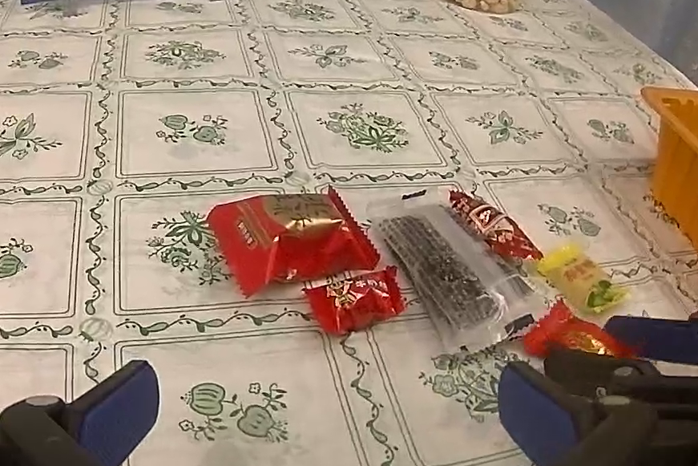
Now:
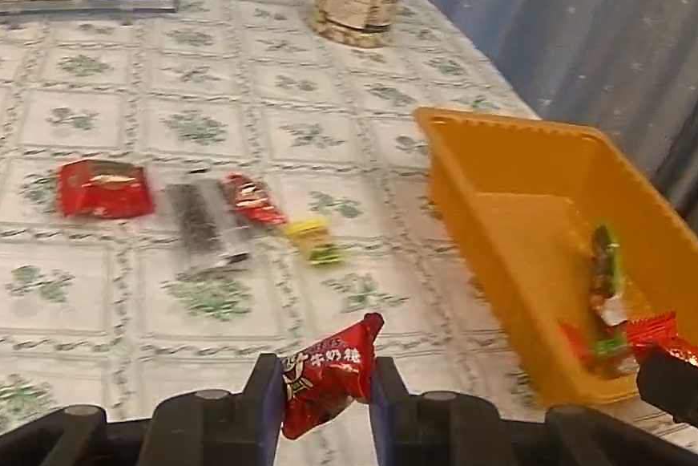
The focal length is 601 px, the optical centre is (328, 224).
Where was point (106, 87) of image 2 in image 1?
[224, 80]
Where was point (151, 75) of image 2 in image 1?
[278, 61]
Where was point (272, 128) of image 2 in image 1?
[458, 122]
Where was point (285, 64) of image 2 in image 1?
[429, 38]
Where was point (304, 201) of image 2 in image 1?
[539, 220]
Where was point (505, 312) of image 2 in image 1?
out of view
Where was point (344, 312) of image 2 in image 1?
hidden
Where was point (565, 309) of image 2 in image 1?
out of view
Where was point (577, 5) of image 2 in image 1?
out of view
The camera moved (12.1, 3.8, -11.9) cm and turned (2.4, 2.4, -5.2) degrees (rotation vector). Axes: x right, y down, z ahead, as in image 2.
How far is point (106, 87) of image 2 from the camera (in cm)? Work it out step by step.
Match in image 1: (224, 80)
Lens distortion: too large to triangulate
Depth: about 48.7 cm
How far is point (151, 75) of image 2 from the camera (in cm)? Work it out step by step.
Match in image 1: (278, 61)
Lens distortion: too large to triangulate
Depth: about 52.0 cm
